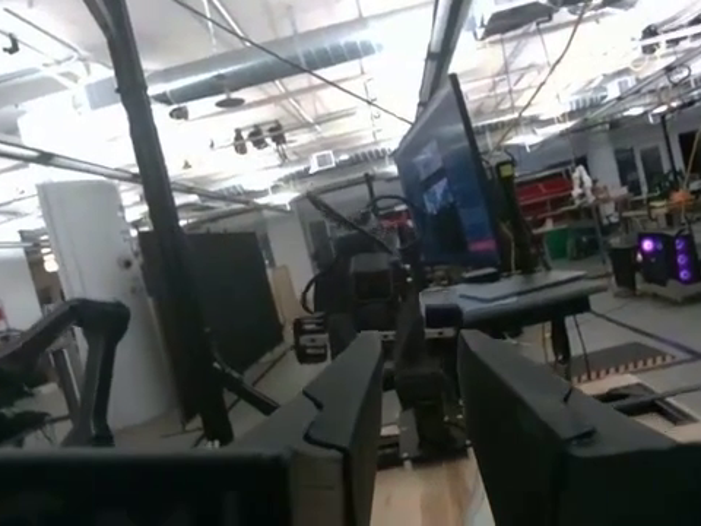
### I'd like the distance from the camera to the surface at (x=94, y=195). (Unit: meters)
Approximately 4.21 metres

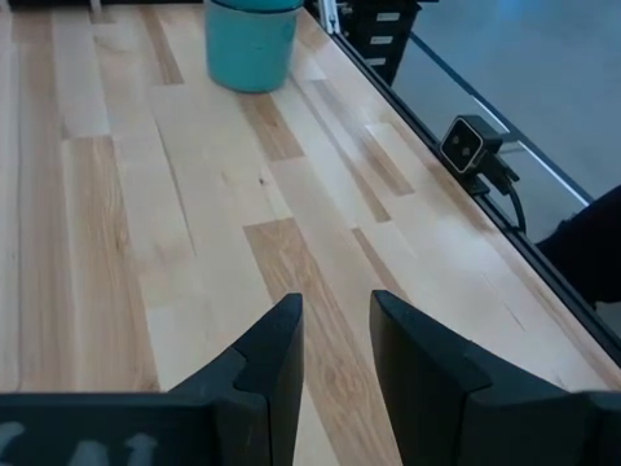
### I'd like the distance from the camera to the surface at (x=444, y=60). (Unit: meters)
Approximately 2.50 metres

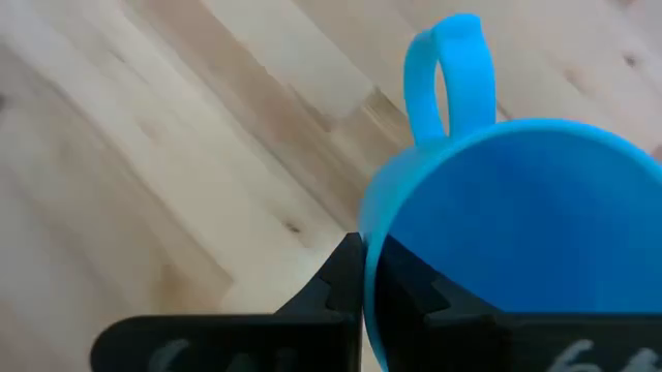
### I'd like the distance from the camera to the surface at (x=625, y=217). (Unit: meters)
Approximately 0.10 metres

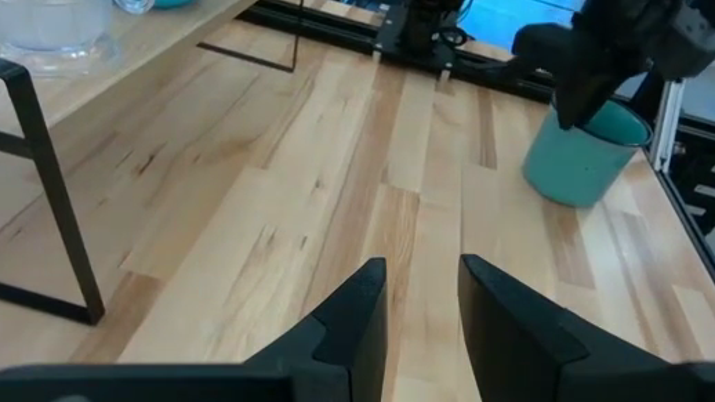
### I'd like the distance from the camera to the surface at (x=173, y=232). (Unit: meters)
Approximately 0.36 metres

